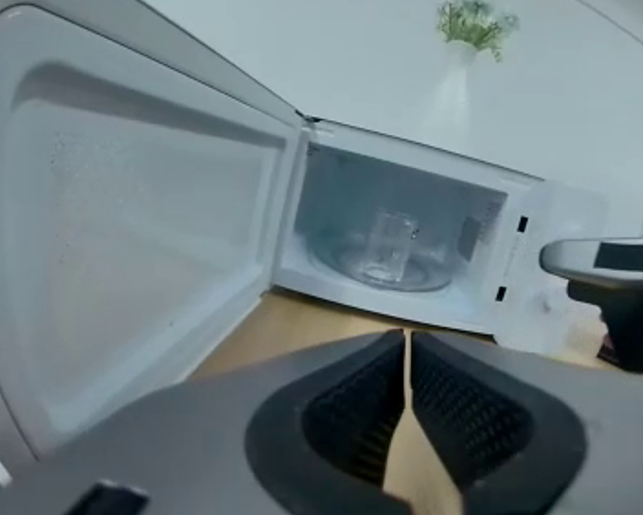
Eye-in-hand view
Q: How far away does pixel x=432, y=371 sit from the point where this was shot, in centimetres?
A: 9.2 cm.
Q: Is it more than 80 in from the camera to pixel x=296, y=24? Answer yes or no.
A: No.
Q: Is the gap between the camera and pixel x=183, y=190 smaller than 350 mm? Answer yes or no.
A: Yes.
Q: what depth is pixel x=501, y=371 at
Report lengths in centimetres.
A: 7.0 cm.
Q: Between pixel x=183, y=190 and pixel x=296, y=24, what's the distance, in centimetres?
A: 111.2 cm.
